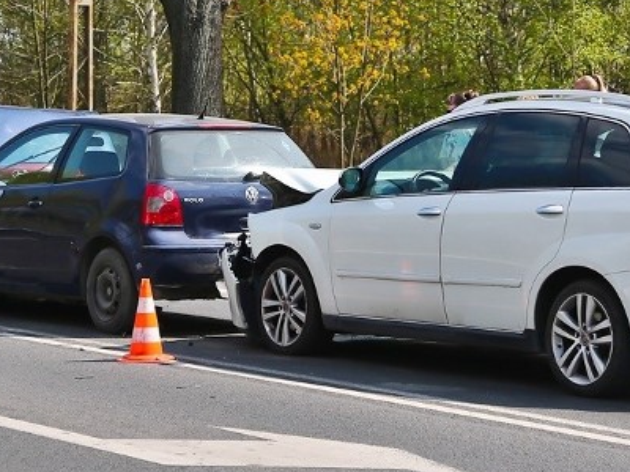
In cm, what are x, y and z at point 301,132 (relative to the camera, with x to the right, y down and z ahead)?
(-39, -301, 5187)

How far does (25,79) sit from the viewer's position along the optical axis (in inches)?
2241

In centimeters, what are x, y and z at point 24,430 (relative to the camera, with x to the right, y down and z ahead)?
(-140, 93, 854)

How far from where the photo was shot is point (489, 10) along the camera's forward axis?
42.1 meters

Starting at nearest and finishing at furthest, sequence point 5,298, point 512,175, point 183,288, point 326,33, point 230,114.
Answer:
point 512,175, point 183,288, point 5,298, point 326,33, point 230,114

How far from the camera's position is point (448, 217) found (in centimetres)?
1037

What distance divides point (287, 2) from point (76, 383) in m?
35.2

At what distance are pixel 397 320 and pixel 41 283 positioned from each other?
391cm

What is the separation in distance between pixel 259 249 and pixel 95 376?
180cm

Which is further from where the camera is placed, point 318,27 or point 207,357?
point 318,27

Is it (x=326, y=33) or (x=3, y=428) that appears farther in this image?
(x=326, y=33)

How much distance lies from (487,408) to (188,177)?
13.9 ft

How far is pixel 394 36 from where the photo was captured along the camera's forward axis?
42756 millimetres

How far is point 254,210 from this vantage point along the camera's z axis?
1312cm

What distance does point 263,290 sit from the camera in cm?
1193

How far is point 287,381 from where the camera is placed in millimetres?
10449

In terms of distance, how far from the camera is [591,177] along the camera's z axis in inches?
382

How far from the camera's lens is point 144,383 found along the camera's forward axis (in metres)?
10.3

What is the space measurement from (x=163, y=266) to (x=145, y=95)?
122 ft

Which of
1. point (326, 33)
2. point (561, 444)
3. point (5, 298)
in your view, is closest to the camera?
point (561, 444)

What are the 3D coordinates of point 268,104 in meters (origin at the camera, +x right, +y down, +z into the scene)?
(-1.42, -4.03, 54.37)

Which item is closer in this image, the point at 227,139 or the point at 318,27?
the point at 227,139

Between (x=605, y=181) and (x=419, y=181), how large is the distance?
145cm
